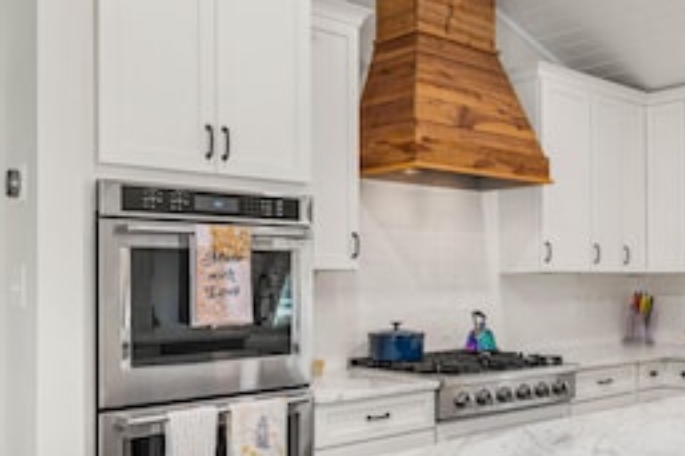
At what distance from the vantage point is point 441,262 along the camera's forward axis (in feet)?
15.1

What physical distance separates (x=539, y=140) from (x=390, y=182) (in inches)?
35.4

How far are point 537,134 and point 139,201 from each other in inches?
98.5

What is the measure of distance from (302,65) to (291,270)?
795 mm

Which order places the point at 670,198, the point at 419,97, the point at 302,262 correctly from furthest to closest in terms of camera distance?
the point at 670,198 > the point at 419,97 > the point at 302,262

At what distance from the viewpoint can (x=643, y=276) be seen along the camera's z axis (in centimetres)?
558

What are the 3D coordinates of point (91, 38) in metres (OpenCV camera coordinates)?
(-0.77, -0.59, 2.87)

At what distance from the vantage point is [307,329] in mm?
3289

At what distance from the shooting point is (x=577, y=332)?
5218mm

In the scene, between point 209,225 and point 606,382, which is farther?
point 606,382

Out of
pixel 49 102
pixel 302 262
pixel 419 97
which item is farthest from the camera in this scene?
pixel 419 97

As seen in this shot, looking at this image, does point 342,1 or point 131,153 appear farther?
point 342,1

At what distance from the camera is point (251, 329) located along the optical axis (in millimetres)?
3137

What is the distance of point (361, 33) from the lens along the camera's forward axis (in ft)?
14.5

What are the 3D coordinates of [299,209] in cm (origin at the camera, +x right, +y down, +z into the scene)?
(-15, -7, 329)

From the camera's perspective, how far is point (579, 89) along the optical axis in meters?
4.85

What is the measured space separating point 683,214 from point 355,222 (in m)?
2.28

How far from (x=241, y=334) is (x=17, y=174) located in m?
0.89

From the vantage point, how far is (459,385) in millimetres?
3696

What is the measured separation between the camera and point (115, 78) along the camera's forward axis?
291 centimetres

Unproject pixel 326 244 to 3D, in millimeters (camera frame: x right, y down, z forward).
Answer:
(-57, 76, 3803)

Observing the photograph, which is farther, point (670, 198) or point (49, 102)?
point (670, 198)

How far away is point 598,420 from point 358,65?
2.28 m
